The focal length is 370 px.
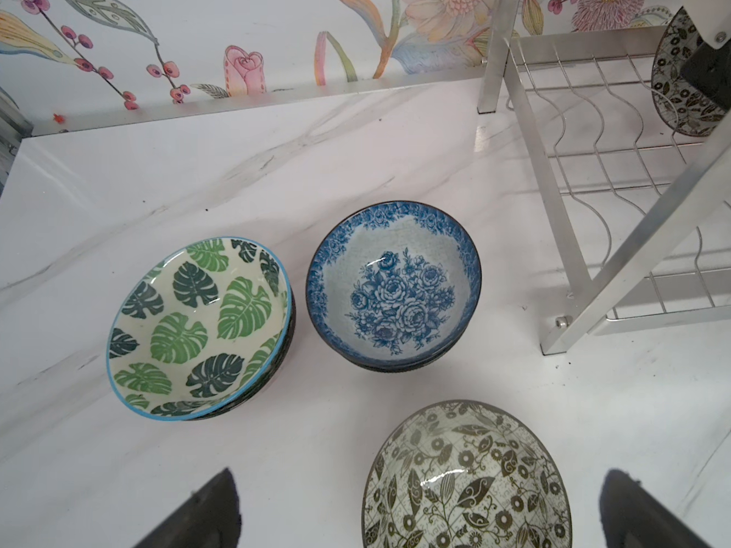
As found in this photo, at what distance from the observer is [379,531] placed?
0.202 meters

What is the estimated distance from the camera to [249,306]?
1.007 feet

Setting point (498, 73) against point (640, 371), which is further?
point (498, 73)

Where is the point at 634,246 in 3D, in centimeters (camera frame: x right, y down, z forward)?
(12.7, -1.2, 15.7)

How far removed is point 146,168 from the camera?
0.421m

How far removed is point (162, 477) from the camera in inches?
11.24

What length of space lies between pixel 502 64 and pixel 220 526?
1.300ft

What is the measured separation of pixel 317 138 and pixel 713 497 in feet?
1.465

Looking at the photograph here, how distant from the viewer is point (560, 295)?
29.8 cm

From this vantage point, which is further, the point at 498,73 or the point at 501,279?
the point at 498,73

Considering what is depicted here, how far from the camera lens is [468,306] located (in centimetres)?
23.0

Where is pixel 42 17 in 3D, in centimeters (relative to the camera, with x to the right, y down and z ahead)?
(-30.5, -23.1, 41.5)

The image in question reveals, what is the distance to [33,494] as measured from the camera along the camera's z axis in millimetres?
295

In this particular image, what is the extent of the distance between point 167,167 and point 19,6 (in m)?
0.181

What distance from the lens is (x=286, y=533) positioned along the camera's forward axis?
25.6cm

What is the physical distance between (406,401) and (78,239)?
33.7 cm

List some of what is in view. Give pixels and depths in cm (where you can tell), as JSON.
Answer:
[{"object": "green-leaf bowl", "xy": [201, 328], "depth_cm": 30.5}, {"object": "black-and-white floral bowl", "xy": [680, 88]}, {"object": "blue-and-white bowl", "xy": [393, 288], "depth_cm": 29.2}]

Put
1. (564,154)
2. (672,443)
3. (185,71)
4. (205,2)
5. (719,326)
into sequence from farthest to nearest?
1. (185,71)
2. (205,2)
3. (564,154)
4. (719,326)
5. (672,443)
